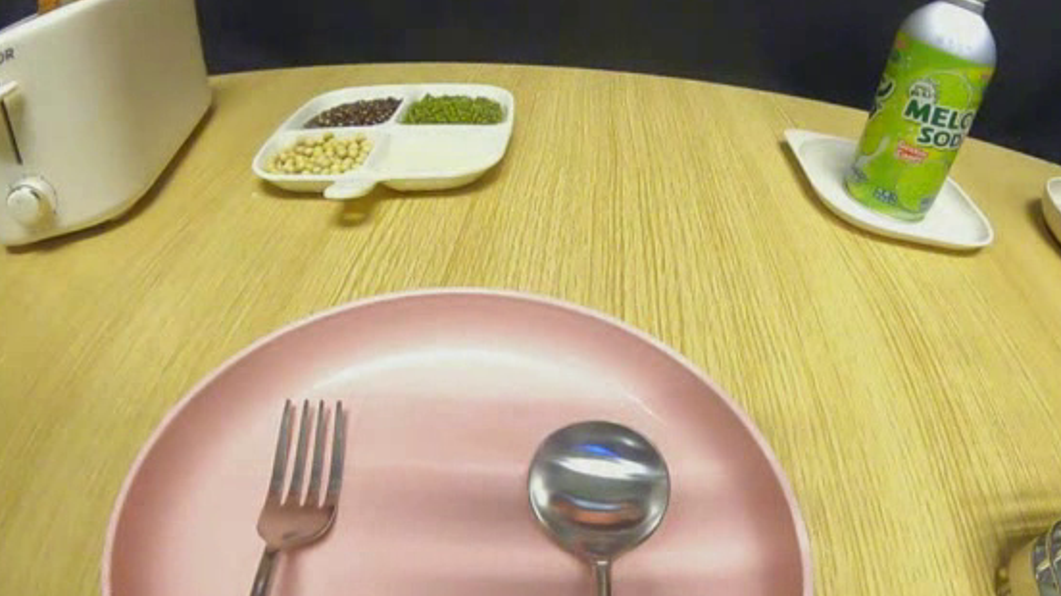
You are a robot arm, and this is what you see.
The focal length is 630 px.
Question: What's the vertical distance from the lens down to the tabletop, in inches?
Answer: The camera is at 7.0 inches.

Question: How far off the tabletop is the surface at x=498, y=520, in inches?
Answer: It's 0.0 inches up.

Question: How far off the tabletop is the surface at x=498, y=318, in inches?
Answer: It's 0.8 inches up.

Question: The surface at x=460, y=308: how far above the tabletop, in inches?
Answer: Its height is 0.9 inches.

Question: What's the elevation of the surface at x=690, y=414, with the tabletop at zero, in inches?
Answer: Its height is 0.6 inches.

